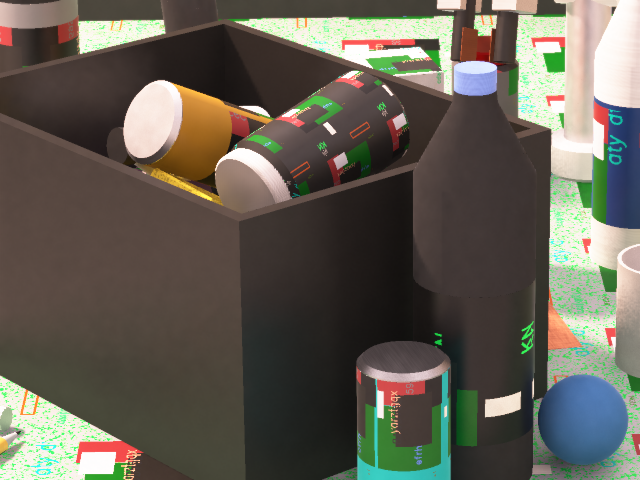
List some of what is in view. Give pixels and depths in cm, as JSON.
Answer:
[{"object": "can", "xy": [185, 130], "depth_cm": 211.3}, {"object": "bottle", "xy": [479, 276], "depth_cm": 197.4}]

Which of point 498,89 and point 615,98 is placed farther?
point 498,89

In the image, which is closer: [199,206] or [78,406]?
[199,206]

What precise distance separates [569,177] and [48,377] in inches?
26.33

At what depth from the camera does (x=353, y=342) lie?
6.713 feet

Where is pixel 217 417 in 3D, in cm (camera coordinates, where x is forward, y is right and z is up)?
(202.2, -7.4, -12.8)

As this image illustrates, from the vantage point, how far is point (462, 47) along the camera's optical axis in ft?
7.173

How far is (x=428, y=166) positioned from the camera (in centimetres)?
197.3

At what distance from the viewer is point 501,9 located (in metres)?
2.155

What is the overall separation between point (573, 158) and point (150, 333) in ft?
2.318

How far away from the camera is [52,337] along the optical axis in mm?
2174

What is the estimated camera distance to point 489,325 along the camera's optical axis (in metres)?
1.988

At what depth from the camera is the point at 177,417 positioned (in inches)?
81.23

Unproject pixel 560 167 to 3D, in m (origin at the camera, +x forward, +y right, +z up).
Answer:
(2.664, 0.228, 0.069)

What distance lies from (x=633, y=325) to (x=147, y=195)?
431 millimetres

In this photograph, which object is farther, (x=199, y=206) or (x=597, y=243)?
(x=597, y=243)

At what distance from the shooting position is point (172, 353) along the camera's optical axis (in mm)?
2048

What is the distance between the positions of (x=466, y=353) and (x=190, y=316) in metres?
0.200
